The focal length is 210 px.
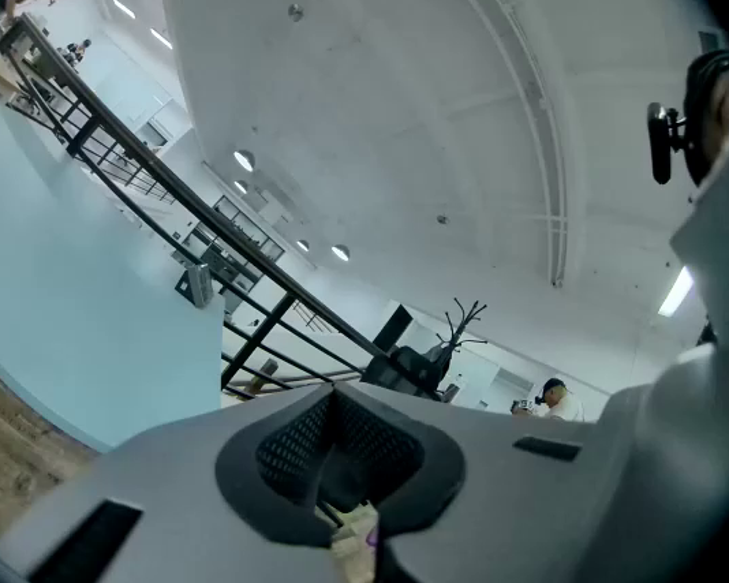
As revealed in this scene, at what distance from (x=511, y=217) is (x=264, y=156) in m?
5.780

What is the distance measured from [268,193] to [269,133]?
273.5 centimetres

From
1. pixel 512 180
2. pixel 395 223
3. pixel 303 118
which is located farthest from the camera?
pixel 395 223

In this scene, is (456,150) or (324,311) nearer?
(324,311)

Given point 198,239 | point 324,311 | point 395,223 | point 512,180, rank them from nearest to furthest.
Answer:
point 324,311 < point 512,180 < point 395,223 < point 198,239

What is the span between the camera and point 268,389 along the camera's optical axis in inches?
107.26

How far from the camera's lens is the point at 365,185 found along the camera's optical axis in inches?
159.20

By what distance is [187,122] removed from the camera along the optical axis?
3.004m

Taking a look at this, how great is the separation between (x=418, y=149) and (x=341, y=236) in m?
3.732

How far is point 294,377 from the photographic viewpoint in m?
2.977

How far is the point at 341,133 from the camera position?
10.311 feet

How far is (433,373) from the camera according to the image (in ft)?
4.596

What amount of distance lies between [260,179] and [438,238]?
222.19 inches

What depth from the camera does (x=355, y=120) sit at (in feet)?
9.251

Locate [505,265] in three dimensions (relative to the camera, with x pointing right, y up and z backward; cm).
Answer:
(283.9, 47.8, -375.7)

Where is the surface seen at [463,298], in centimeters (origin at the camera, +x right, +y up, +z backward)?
(271.0, -20.6, -545.4)

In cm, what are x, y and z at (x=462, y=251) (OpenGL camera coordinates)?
(208.4, 81.4, -417.6)

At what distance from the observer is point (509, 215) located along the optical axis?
9.438 ft

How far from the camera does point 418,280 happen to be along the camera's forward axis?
588.0 cm

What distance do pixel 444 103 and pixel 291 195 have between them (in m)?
4.970

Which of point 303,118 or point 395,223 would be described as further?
point 395,223

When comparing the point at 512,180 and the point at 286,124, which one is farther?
the point at 286,124

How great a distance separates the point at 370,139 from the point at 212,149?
529.9cm
